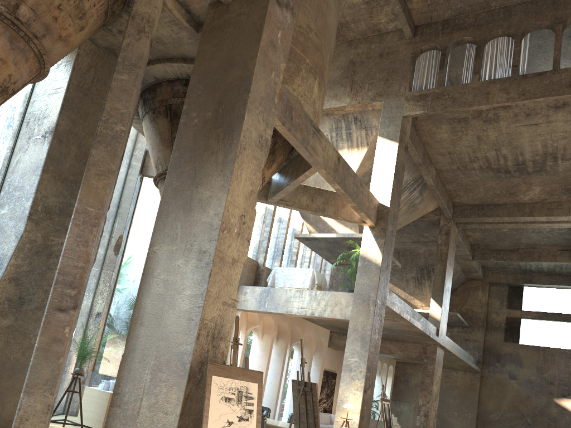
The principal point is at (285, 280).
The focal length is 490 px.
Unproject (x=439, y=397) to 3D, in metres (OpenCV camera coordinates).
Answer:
(8.25, 6.28, 26.21)

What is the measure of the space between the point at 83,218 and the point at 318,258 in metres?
13.8

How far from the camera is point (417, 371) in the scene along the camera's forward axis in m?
27.1

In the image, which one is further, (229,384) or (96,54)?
(96,54)

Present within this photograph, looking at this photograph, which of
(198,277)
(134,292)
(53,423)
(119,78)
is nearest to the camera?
(198,277)

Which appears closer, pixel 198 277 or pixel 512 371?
pixel 198 277

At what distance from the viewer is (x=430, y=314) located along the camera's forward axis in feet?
60.5

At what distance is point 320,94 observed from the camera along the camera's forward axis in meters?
9.80

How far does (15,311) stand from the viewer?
24.8 feet

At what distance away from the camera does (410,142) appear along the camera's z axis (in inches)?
558

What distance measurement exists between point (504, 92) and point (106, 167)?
9.82 metres

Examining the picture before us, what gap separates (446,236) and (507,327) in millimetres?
9716

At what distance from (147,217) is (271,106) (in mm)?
47917

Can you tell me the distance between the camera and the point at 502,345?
2571 cm

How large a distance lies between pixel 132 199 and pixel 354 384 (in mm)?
6784

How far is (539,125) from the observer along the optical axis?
13.1 meters

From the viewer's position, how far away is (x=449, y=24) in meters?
12.9

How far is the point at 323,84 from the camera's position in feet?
32.4

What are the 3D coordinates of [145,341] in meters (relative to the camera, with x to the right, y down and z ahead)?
(-1.65, 0.72, 5.78)

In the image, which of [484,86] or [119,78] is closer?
[119,78]

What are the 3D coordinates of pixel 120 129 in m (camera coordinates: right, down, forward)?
(-2.07, -1.90, 6.17)

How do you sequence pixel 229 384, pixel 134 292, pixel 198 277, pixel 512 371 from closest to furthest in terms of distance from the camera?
pixel 229 384, pixel 198 277, pixel 512 371, pixel 134 292

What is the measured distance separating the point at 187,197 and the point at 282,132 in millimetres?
3186
